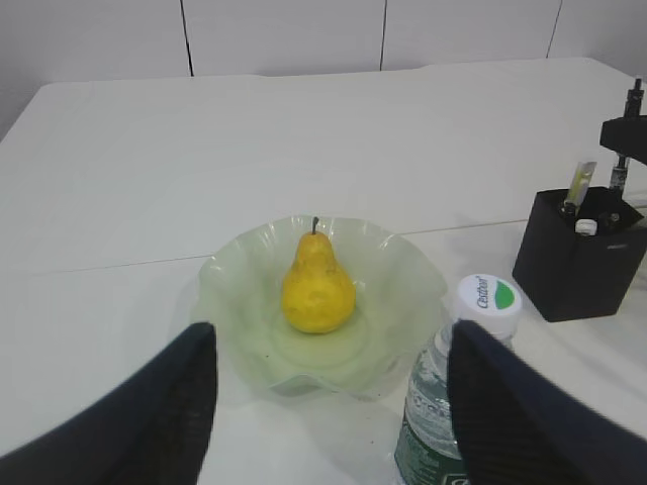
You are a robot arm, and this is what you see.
### need to line the fingers up with the pen holder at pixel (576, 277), which way, left or right?
right

